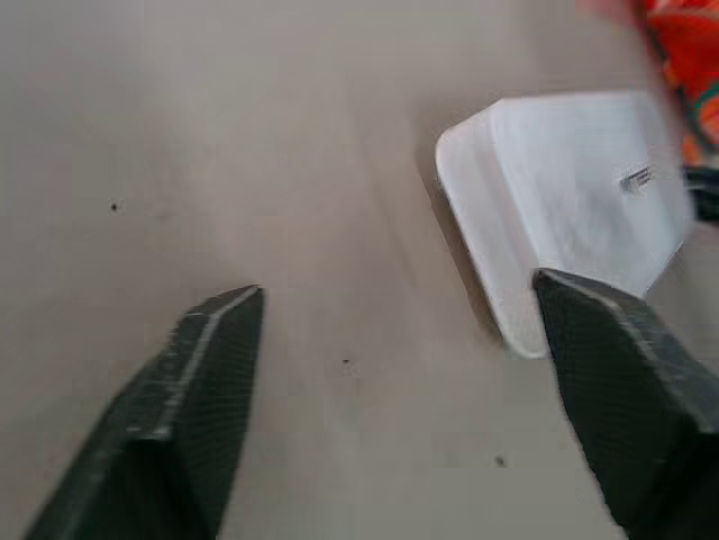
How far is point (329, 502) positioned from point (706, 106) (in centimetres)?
43.4

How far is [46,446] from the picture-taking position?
3.00 inches

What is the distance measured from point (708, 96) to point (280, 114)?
395 mm

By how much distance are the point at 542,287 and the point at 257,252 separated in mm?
68

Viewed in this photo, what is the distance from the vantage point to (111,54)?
101 millimetres

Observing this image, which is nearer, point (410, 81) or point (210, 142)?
point (210, 142)

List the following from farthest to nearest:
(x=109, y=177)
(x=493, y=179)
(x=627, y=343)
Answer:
(x=493, y=179), (x=109, y=177), (x=627, y=343)

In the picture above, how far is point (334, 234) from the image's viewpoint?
12.5 cm

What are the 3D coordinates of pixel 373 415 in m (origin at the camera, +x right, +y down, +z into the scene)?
(0.004, 0.038, 0.118)

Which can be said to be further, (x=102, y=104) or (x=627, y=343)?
(x=102, y=104)

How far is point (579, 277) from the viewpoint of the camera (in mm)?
92

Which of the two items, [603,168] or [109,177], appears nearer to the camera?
[109,177]

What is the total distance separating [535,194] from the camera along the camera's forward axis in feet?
0.46

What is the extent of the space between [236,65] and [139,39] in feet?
0.08

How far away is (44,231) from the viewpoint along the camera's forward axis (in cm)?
8.6

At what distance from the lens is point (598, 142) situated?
17.7cm

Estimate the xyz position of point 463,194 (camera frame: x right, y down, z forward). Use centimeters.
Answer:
(3.3, -2.5, 14.2)

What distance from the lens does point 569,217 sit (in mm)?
148

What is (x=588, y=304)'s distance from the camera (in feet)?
0.26

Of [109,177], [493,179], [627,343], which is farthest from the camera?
[493,179]

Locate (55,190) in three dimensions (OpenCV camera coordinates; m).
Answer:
(-0.061, -0.016, 0.089)

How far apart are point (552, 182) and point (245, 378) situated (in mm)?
116

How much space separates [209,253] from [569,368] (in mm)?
81
